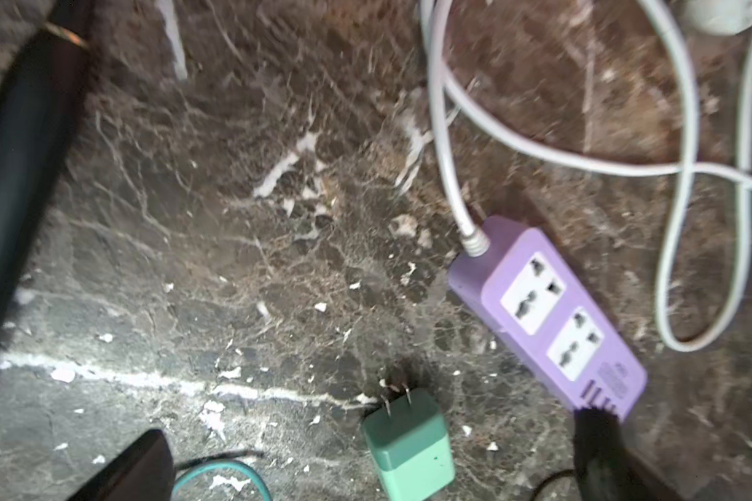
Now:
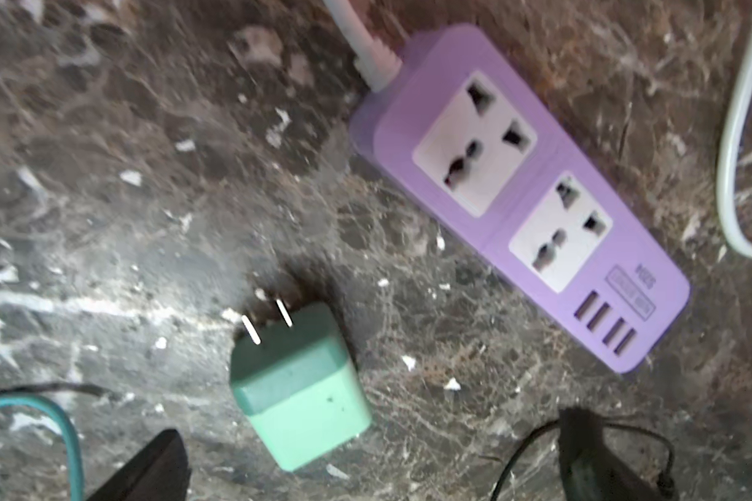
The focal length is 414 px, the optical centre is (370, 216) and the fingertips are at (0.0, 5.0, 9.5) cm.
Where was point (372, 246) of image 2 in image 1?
[452, 348]
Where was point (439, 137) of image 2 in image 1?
[515, 290]
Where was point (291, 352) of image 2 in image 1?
[418, 424]
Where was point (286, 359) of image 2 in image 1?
[415, 428]
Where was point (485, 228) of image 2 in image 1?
[535, 342]
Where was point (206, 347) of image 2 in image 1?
[343, 422]
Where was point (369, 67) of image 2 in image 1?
[472, 244]
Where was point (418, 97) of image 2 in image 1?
[506, 269]
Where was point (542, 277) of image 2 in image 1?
[564, 372]
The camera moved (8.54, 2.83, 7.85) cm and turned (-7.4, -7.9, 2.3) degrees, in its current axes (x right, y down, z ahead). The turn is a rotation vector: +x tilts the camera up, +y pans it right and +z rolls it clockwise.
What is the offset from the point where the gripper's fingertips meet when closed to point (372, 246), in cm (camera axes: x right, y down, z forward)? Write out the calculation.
Same point in image 1: (452, 348)
Lens distortion: small
Corrected for the turn = (452, 348) rotated by (7.4, 7.9, -2.3) degrees = (514, 290)
Shift in x = 514 − 372 = 142 px
Pixels from centre = 514 − 370 = 144 px
Depth = (focal length × move right − pixels from centre × move ahead) ÷ shift = (414 × 8.54 − 144 × 7.85) ÷ 142 = (3535.56 − 1130.4) ÷ 142 = 2405.16 ÷ 142 = 16.9 cm
Right of the camera = (x − centre x) × depth ÷ focal length = (372 − 370) × 16.9 ÷ 414 = 0.1 cm
Down from the camera = (y − centre y) × depth ÷ focal length = (246 − 216) × 16.9 ÷ 414 = 1.2 cm
From the fingertips = (right, down, depth) − fingertips = (0.1, 1.2, 16.9) − (0.0, 5.0, 9.5) = (0.1, -3.8, 7.4) cm
Between the fingers? no
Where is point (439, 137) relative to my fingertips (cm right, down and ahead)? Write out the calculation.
Same point in image 1: (515, 290)
Lens distortion: small
Corrected for the turn = (515, 290) rotated by (7.4, 7.9, -2.3) degrees = (582, 231)
Shift in x = 582 − 439 = 143 px
Pixels from centre = 582 − 370 = 212 px
Depth = (focal length × move right − pixels from centre × move ahead) ÷ shift = (414 × 8.54 − 212 × 7.85) ÷ 143 = (3535.56 − 1664.2) ÷ 143 = 1871.36 ÷ 143 = 13.1 cm
Right of the camera = (x − centre x) × depth ÷ focal length = (439 − 370) × 13.1 ÷ 414 = 2.2 cm
Down from the camera = (y − centre y) × depth ÷ focal length = (137 − 216) × 13.1 ÷ 414 = -2.5 cm
From the fingertips = (right, down, depth) − fingertips = (2.2, -2.5, 13.1) − (0.0, 5.0, 9.5) = (2.2, -7.5, 3.6) cm
Between the fingers? no
